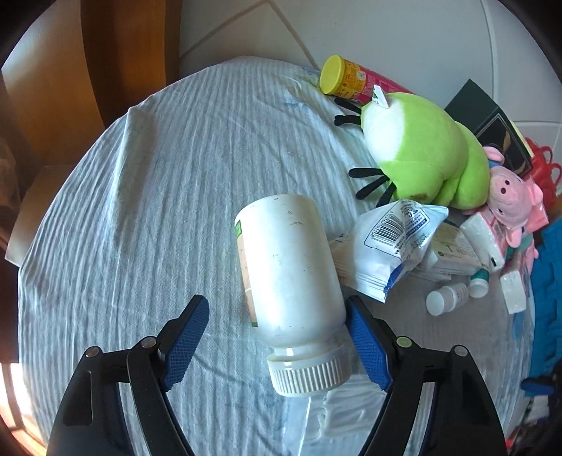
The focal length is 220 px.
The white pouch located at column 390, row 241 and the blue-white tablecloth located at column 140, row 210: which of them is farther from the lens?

Farther: the blue-white tablecloth

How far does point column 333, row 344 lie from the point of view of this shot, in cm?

It's 9.2 cm away.

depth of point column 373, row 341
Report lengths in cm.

The depth is 7.5 cm.

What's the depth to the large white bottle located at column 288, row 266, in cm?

Estimated at 9.8 cm.

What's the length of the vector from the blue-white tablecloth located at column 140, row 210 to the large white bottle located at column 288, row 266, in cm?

They're about 12.1 cm apart.

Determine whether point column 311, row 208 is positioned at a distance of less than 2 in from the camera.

no

